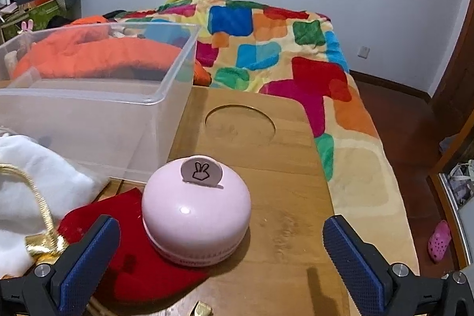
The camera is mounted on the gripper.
I need the width of the pink round gadget at (195, 202). Answer in a sentence. The width across the pink round gadget at (195, 202) works out to 56 millimetres.
How much distance separates the camera from the colourful blanket at (252, 46)? Answer in a sentence. From the viewpoint of this photo, the colourful blanket at (252, 46) is 647 millimetres away.
What is the true 3D distance from the colourful blanket at (252, 46) to the pink round gadget at (195, 202)? Answer in a sentence. The real-world distance between the colourful blanket at (252, 46) and the pink round gadget at (195, 202) is approximately 628 millimetres.
